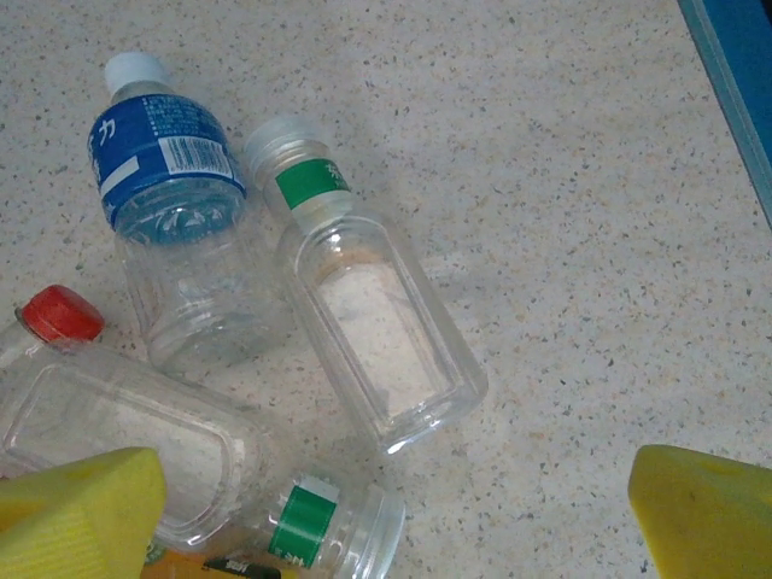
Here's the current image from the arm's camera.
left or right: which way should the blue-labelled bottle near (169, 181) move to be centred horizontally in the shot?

Right

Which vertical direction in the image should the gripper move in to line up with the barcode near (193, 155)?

Up

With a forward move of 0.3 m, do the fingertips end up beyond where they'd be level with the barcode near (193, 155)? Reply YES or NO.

YES

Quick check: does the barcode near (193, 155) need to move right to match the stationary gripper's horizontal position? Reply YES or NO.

YES

